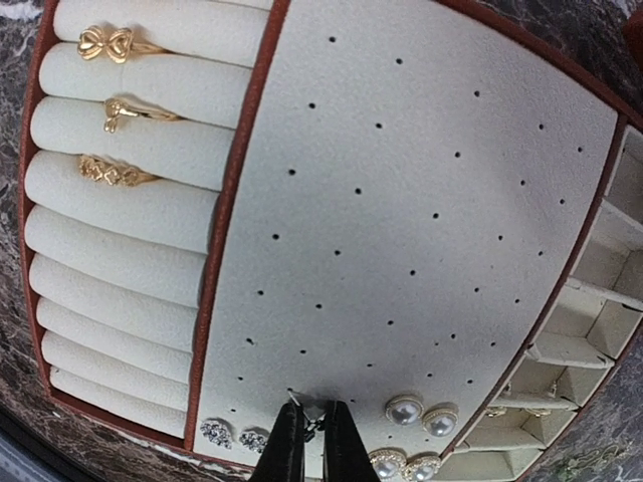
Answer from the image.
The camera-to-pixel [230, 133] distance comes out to 7 cm.
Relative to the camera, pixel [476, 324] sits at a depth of 8 cm.
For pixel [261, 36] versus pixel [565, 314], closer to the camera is pixel [261, 36].
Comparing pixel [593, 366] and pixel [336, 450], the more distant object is pixel [593, 366].
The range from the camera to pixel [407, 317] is 8 cm.
